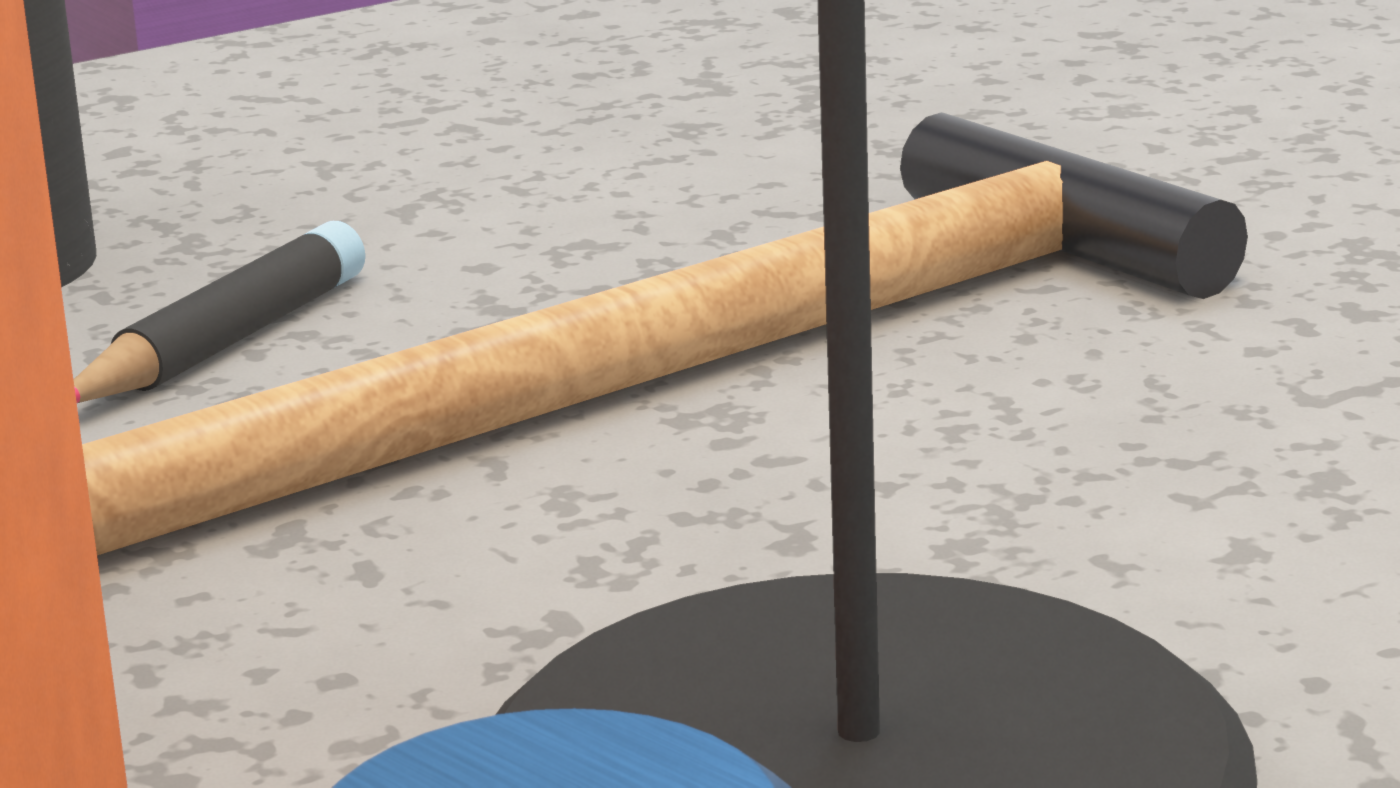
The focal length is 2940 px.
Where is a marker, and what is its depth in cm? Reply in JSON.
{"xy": [223, 312], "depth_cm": 76.1}
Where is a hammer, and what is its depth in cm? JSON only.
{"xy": [661, 327], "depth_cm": 72.3}
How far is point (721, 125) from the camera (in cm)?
93.8
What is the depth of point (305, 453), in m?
0.669
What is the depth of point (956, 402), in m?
0.717
